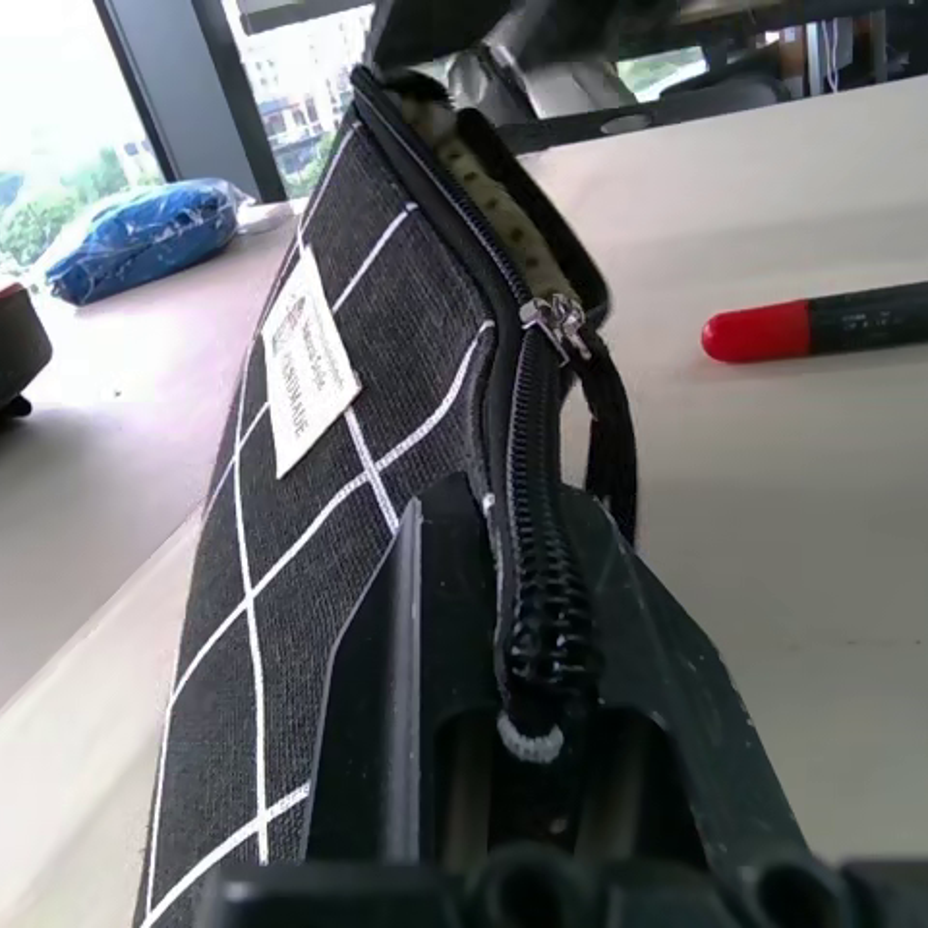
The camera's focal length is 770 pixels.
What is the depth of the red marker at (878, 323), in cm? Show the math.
True span ≈ 1.7 cm
Endpoints: (874, 291), (882, 346)
Span in the image = √((882 - 874)² + (346 - 291)²) = 56 px
Depth = focal length × true span / span in the image = 770 × 1.7 / 56 = 23.4 cm
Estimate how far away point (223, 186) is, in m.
0.657
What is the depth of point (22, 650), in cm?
23.2
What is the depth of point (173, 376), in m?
0.407
